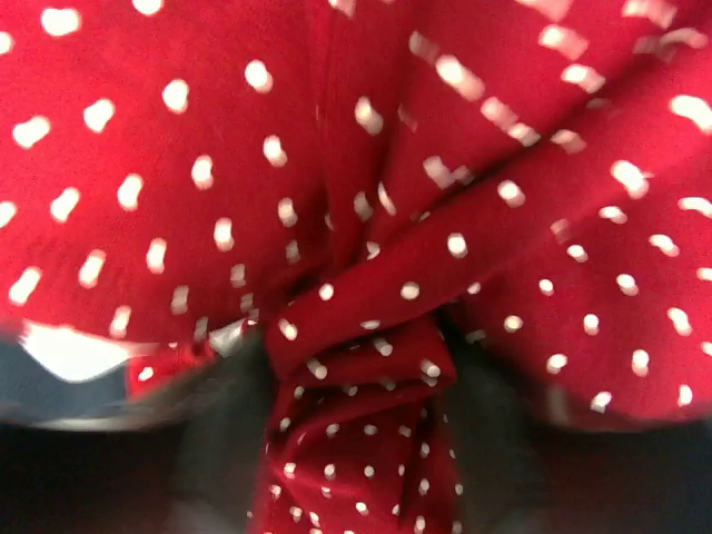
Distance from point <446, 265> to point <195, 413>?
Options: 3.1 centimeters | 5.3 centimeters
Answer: 5.3 centimeters
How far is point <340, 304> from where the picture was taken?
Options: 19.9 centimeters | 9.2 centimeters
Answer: 9.2 centimeters
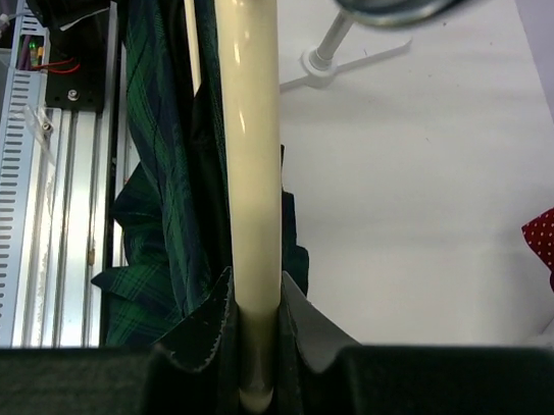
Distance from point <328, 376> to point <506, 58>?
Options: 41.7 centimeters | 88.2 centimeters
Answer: 88.2 centimeters
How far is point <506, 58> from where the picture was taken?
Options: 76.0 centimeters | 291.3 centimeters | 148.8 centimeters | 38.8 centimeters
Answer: 76.0 centimeters
